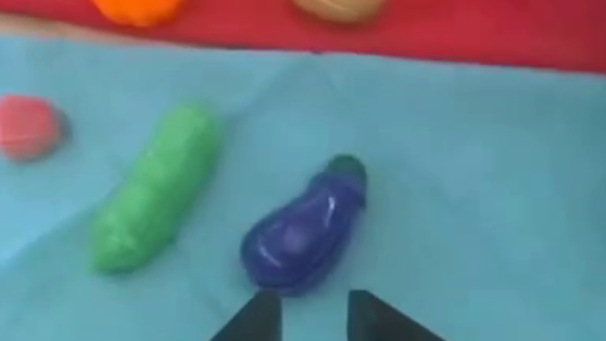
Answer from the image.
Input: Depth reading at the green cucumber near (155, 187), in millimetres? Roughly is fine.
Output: Seen from the camera, the green cucumber near (155, 187) lies at a depth of 221 mm.
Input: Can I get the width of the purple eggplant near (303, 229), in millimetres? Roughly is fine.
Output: The purple eggplant near (303, 229) measures 32 mm across.
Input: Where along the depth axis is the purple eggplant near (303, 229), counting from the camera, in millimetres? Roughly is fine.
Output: The purple eggplant near (303, 229) sits 210 mm from the camera.
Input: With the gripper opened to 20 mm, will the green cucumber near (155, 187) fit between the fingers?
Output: No.
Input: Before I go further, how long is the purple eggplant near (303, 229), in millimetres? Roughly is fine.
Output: At its longest, the purple eggplant near (303, 229) measures roughly 65 mm.
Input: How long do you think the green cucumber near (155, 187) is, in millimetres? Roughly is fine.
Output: The maximum extent of the green cucumber near (155, 187) is roughly 86 mm.
